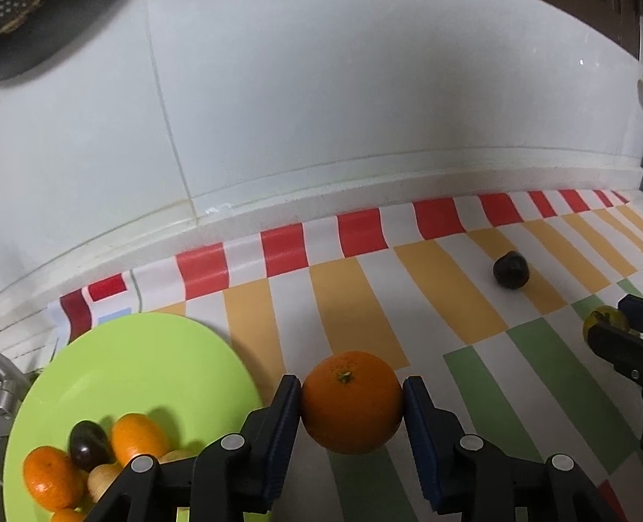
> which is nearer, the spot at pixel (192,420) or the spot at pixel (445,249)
spot at pixel (192,420)
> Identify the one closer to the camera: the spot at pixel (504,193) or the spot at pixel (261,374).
spot at pixel (261,374)
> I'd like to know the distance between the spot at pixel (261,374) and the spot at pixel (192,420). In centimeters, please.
4.9
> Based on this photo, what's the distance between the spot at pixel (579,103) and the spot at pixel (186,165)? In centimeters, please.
44.0
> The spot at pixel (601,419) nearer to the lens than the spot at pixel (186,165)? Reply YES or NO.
YES
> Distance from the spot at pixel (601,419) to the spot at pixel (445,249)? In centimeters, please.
17.7
